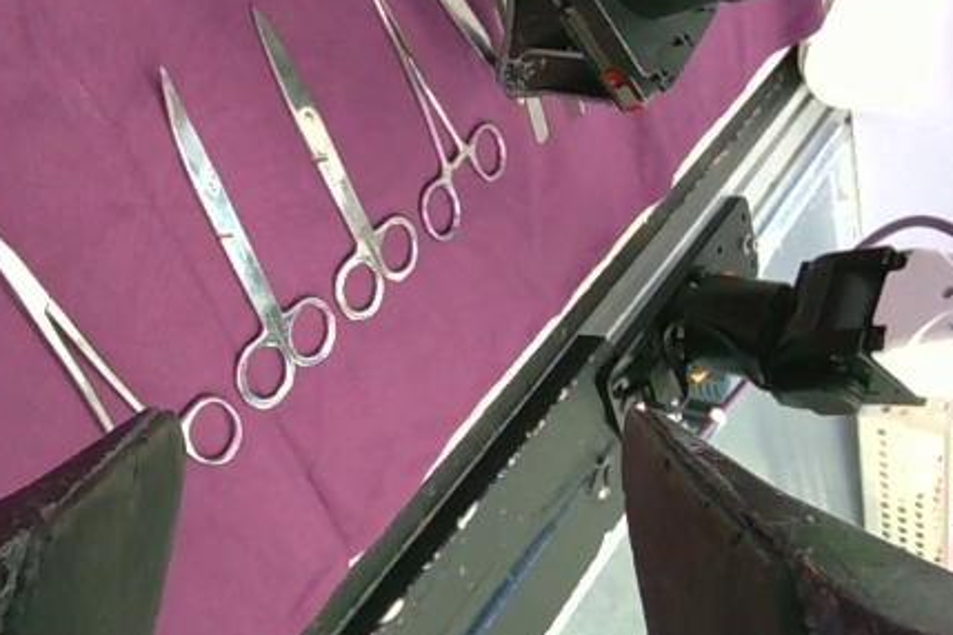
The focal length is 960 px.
- How far ahead of the fingertips is the instrument seen at (52,323), measured along the gripper's pointing direction? No need to be exact. Tell me briefly.
- 11 centimeters from the fingertips.
- Find the left/right offset of the instrument seen at (52,323) relative to the tips of the gripper. No need to be exact. Tell me briefly.
- About 11 centimeters left, I think.
